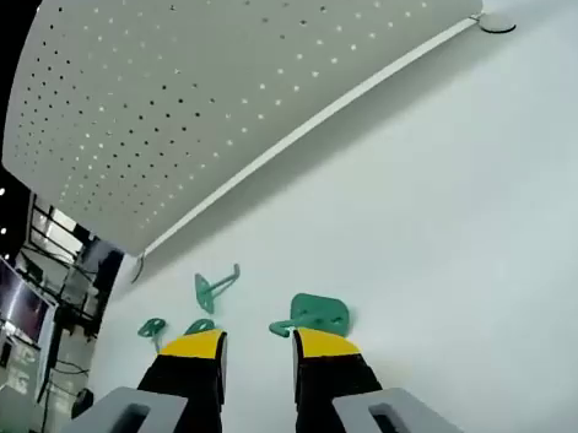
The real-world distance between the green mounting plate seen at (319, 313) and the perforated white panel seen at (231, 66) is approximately 24.1 cm.
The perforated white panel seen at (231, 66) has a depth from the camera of 23.1 cm.
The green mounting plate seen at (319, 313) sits 14.4 cm from the camera.
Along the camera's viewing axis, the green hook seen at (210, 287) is 23.3 cm out.
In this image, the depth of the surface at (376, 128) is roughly 21.7 cm.
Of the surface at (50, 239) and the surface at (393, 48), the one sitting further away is the surface at (50, 239).
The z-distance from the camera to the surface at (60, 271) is 402.9 cm.
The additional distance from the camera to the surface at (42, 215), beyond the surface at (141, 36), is 358.2 cm.
